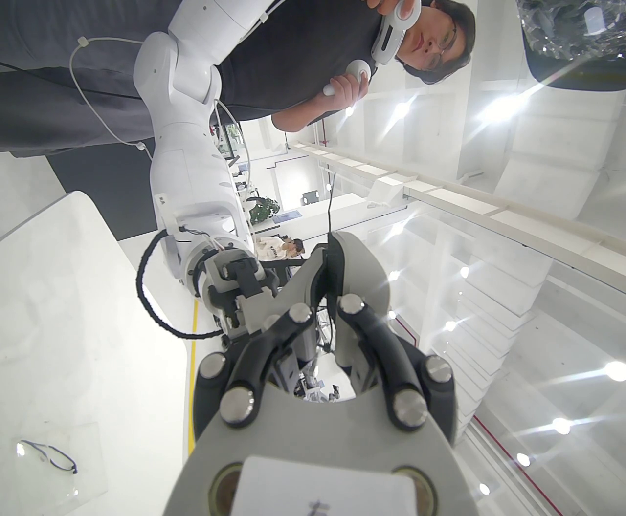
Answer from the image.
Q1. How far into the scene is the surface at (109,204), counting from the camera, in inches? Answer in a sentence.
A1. Measured from the camera, the surface at (109,204) is 54 inches away.

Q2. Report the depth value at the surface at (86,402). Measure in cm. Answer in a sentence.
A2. The camera sees the surface at (86,402) at a depth of 33 centimetres.

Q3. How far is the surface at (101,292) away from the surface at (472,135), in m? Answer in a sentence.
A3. A string stretched from the surface at (101,292) to the surface at (472,135) would measure 3.33 metres.

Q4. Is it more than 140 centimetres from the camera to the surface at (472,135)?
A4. Yes

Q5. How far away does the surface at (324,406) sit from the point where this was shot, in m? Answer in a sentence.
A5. The range from the camera to the surface at (324,406) is 0.06 metres.

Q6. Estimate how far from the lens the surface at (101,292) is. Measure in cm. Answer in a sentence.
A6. Along the camera's viewing axis, the surface at (101,292) is 46 centimetres out.

